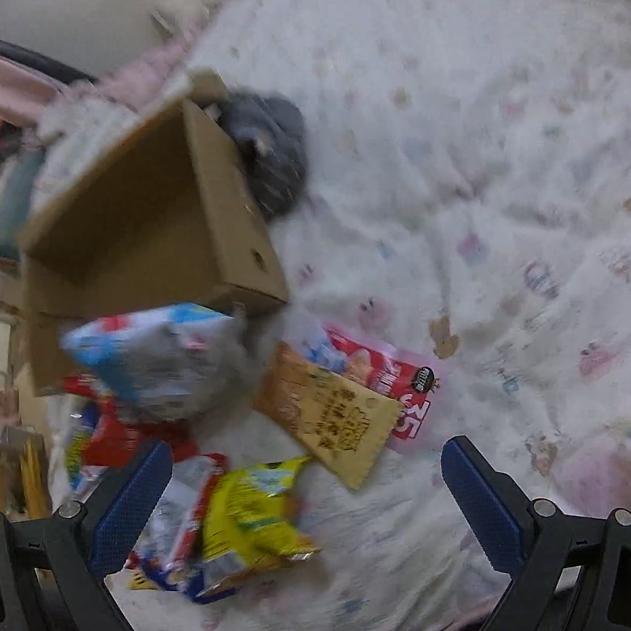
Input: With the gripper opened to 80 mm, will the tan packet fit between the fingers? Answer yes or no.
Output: yes
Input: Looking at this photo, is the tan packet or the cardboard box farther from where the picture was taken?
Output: the cardboard box
